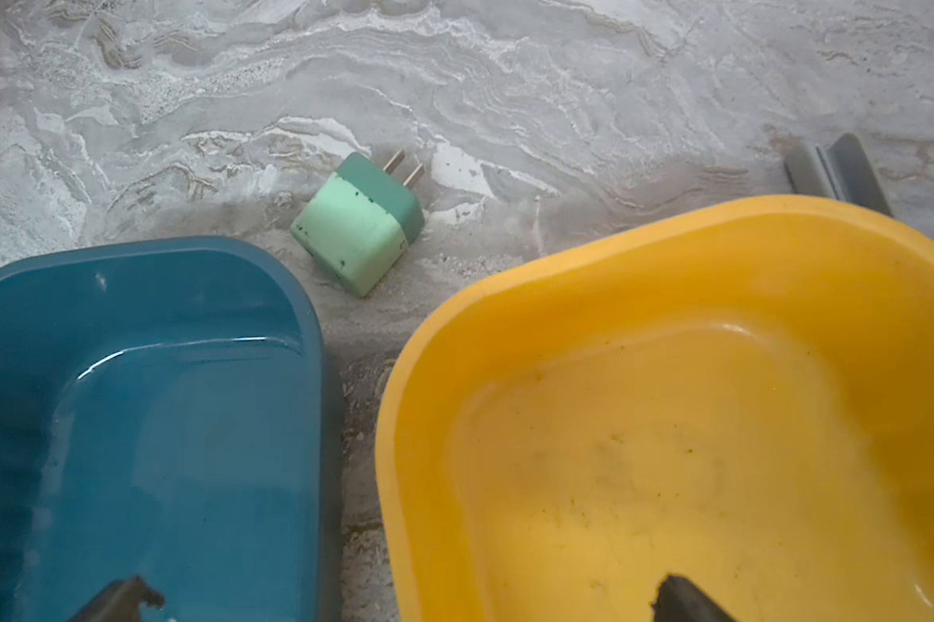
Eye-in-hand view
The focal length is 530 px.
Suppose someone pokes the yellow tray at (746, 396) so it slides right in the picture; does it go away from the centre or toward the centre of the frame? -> away from the centre
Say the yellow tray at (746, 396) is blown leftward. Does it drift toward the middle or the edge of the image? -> the middle
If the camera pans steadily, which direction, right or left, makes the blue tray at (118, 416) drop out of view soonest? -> right
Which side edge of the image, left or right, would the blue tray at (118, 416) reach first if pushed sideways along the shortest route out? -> left
